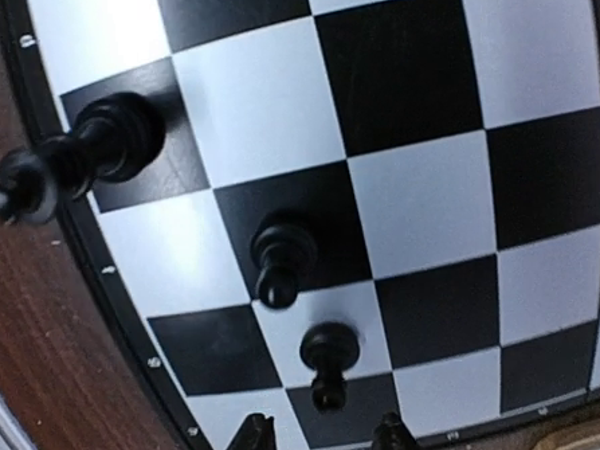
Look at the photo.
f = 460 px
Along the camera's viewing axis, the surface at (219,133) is 98 mm out.
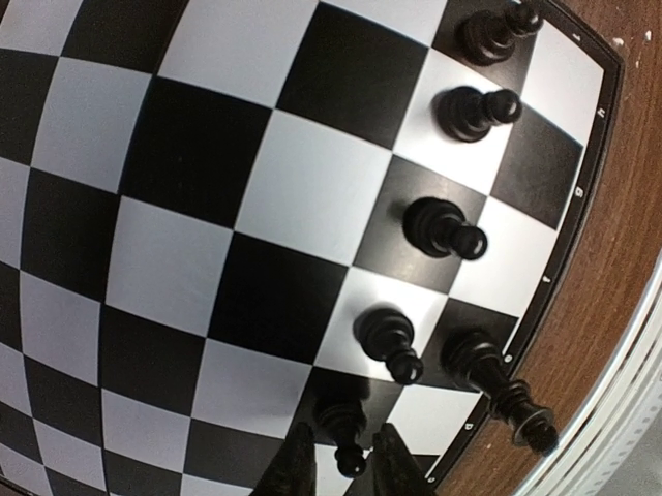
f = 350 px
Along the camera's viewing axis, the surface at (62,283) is 79 mm out.
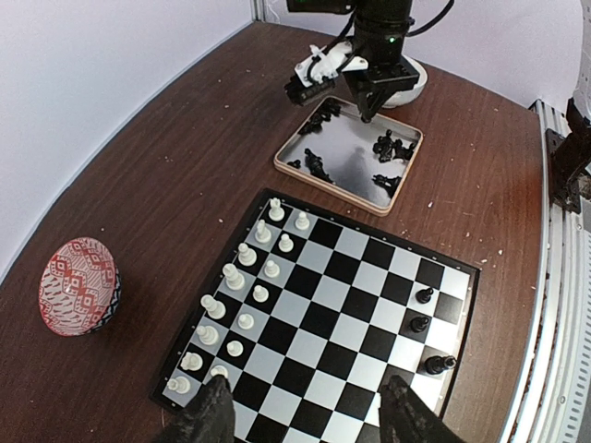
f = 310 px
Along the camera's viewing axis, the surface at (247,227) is 358 mm out.
